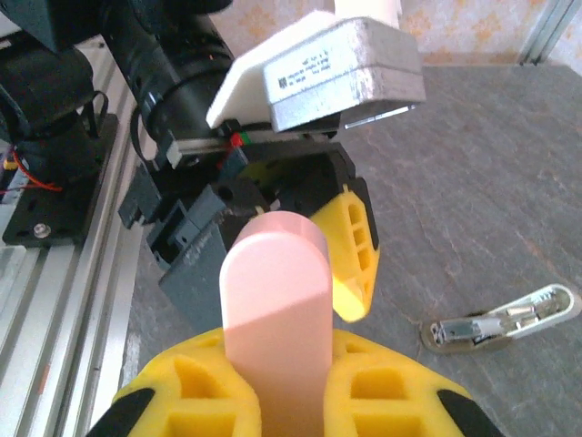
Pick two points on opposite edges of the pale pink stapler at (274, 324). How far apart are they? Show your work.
Actual span ≈ 2.1 cm
Endpoints: (223, 324), (332, 324)
Span in the image = 332 - 223 = 109 px
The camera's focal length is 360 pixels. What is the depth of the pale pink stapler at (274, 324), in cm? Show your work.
Depth = focal length * actual span / span in the image = 360 * 2.1 / 109 = 6.9 cm
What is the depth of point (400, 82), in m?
0.107
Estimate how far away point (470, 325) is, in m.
0.285
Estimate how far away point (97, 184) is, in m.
0.374
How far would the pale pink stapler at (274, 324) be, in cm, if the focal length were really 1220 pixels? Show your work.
Depth = focal length * actual span / span in the image = 1220 * 2.1 / 109 = 23.5 cm
